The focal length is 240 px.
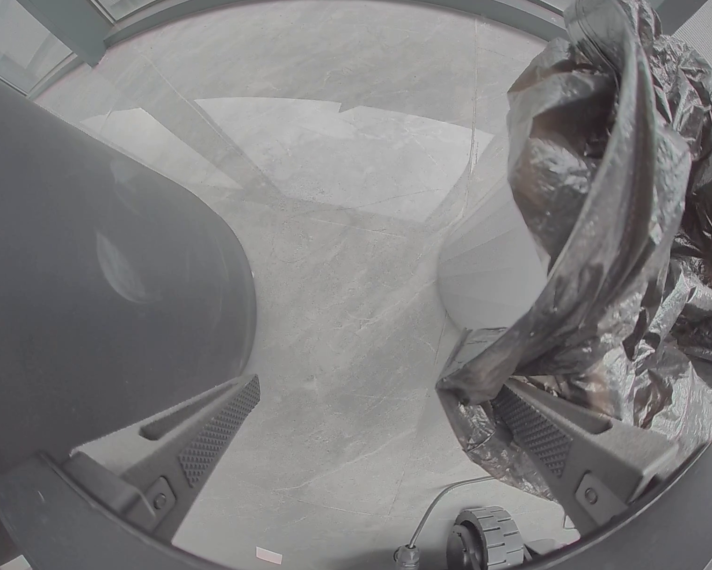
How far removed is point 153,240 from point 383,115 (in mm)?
314

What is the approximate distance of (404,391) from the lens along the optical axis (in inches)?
11.45

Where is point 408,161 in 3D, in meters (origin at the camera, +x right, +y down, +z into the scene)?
(0.068, -0.161, 0.289)

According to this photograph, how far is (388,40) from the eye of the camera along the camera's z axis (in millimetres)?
288

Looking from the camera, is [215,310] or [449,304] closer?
[215,310]

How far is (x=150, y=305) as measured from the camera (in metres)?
0.118

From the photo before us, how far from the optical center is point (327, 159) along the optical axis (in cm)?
29.6

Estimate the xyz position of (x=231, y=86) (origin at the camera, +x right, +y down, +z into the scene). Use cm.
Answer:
(-22.0, -33.0, 30.7)

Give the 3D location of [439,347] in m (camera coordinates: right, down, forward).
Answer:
(0.101, 0.079, 0.288)

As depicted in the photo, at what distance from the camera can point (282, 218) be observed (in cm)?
30.0

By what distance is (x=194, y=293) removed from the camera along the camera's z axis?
0.164m

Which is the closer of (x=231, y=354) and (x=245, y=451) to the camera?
(x=231, y=354)

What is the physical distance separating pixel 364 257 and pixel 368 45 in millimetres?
366

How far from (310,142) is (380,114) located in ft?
0.350

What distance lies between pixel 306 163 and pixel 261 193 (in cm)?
7.3

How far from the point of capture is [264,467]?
0.307 m

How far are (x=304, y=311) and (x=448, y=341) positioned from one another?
181mm

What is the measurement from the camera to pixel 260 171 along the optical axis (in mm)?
302

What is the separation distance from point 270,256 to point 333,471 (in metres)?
0.307

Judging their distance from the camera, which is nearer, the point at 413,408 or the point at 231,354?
the point at 231,354

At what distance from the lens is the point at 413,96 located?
11.30 inches
